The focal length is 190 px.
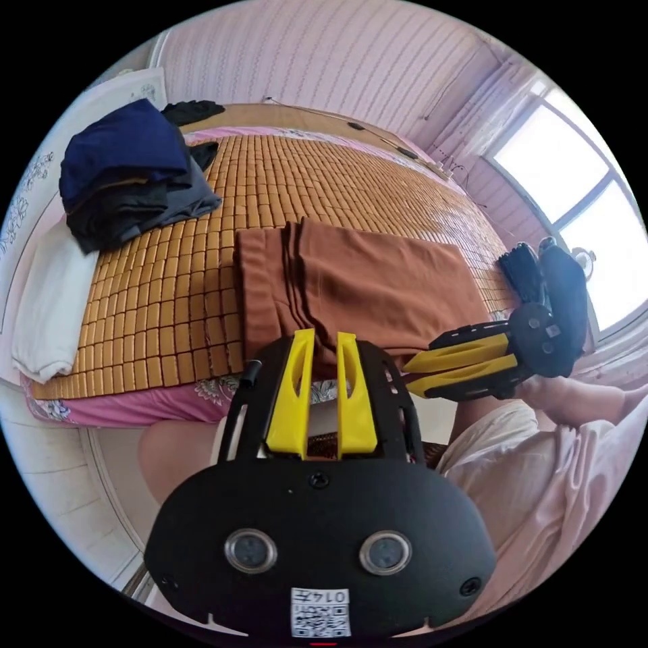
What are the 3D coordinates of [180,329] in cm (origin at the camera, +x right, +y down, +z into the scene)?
(-26.2, -0.2, 28.3)

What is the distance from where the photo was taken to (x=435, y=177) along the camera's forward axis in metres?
1.095

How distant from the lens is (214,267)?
0.339 m

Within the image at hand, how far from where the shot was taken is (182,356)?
27.3 centimetres

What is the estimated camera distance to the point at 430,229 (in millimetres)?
669

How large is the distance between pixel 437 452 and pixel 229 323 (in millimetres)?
644

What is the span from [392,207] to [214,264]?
69.1cm

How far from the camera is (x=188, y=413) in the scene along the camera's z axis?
0.268m

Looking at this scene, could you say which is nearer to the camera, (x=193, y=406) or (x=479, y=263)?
(x=193, y=406)

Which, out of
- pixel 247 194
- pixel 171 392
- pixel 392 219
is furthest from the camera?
pixel 392 219

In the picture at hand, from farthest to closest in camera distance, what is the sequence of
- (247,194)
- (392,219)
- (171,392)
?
(392,219) > (247,194) > (171,392)

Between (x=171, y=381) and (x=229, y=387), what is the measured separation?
0.348 feet

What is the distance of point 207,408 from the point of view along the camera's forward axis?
28.0cm

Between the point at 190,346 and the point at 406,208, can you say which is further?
the point at 406,208

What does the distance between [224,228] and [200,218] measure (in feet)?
0.282

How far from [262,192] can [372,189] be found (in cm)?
46.3

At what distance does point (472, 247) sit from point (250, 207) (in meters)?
1.064

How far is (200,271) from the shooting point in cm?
32.9

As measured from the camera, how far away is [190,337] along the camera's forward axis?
0.287 m

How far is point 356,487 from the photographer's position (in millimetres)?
44

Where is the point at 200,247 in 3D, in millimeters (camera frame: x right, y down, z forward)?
(-278, -185, 342)

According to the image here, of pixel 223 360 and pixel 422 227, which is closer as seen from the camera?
pixel 223 360

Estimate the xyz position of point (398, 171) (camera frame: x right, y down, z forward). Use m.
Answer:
(0.441, -0.967, 0.856)
